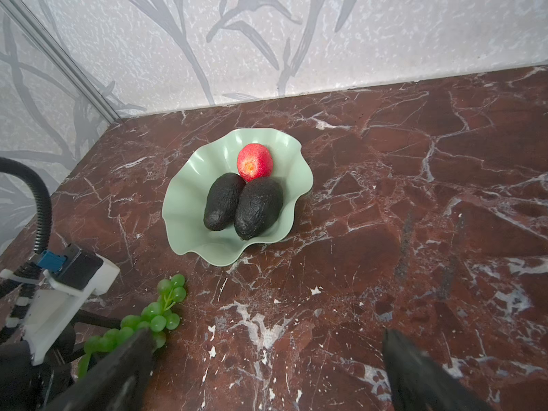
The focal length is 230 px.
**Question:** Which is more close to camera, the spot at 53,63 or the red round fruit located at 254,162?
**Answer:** the red round fruit located at 254,162

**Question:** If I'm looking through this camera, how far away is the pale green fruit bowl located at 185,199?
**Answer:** Estimated at 37.1 centimetres.

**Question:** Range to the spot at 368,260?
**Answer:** 29.2 centimetres.

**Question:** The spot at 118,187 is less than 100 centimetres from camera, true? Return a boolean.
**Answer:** True

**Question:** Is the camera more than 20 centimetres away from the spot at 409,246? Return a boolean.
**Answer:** True

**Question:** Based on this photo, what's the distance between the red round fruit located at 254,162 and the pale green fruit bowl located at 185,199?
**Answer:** That's roughly 12.8 centimetres.

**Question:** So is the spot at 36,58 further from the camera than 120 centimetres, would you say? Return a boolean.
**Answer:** False

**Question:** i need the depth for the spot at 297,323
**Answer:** That's 27.2 centimetres.

